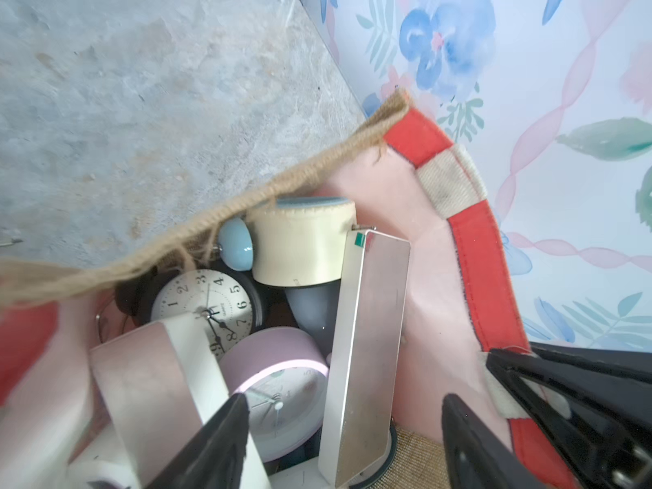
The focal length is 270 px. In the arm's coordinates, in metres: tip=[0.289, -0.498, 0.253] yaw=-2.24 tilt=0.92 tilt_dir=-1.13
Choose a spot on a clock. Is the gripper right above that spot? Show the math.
Clock: at (219, 292)
Spot straight below the gripper: (273, 376)
Error right in the picture ≈ -0.036 m
Error up in the picture ≈ 0.053 m
Picture right, in the arm's axes = (cos(yaw), sin(yaw)) = (cos(-2.24), sin(-2.24)) = (-0.620, -0.784)
Picture up, in the arm's axes = (-sin(yaw), cos(yaw)) = (0.784, -0.620)
Move = error right · picture right + error up · picture up = -0.036 · (-0.620, -0.784) + 0.053 · (0.784, -0.620) = (0.064, -0.005) m
Goal = tip + move = (0.289, -0.498) + (0.064, -0.005) = (0.353, -0.503) m
Distance to move = √(0.064² + (-0.005)²) = 0.064 m
Lined up (within 0.02 m)? 0.064 ≥ 0.02, so no
